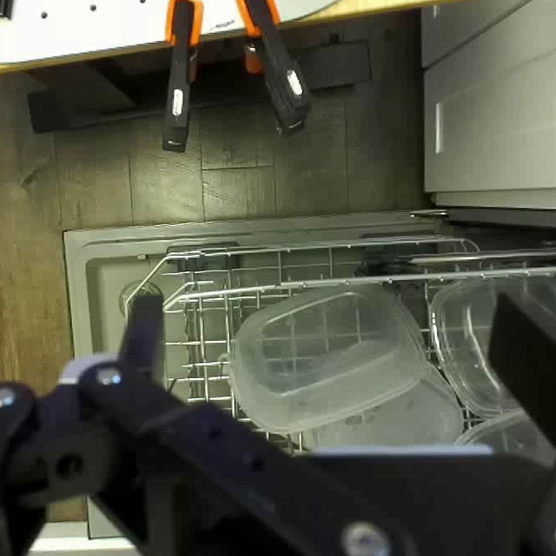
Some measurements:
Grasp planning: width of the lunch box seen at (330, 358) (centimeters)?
15.0 cm
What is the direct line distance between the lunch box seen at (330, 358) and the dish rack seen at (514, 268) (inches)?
8.6 in
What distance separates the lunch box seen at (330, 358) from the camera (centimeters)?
66.7 cm
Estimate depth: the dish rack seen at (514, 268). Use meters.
0.648 m
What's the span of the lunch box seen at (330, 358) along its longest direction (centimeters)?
21.8 cm
